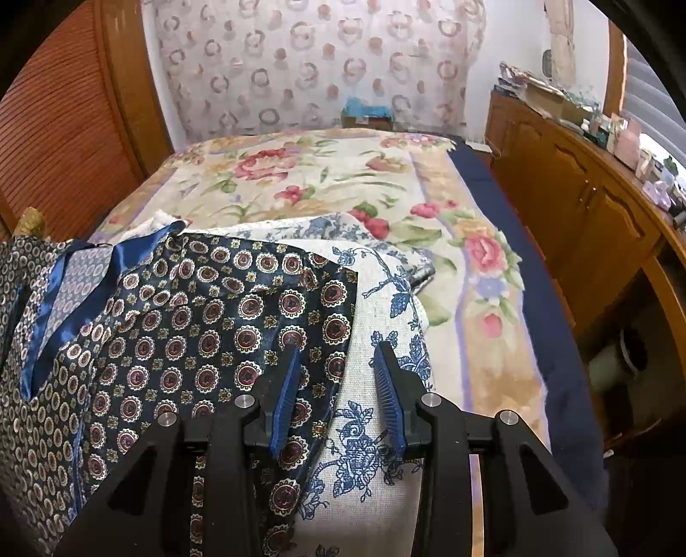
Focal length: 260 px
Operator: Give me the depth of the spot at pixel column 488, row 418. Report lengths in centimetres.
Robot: The depth of the spot at pixel column 488, row 418 is 7.0 cm.
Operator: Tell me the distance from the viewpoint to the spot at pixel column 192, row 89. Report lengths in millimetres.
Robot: The range from the camera to the spot at pixel column 192, row 89 is 1327 mm.
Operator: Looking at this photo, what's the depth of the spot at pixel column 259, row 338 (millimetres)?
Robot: Seen from the camera, the spot at pixel column 259, row 338 lies at a depth of 130 mm.
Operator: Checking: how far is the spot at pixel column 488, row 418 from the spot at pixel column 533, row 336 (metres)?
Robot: The direct distance between the spot at pixel column 488, row 418 and the spot at pixel column 533, row 336 works out to 0.457 m.
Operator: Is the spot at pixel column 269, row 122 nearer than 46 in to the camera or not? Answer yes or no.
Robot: No.
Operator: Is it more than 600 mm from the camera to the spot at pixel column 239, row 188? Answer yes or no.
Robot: Yes.
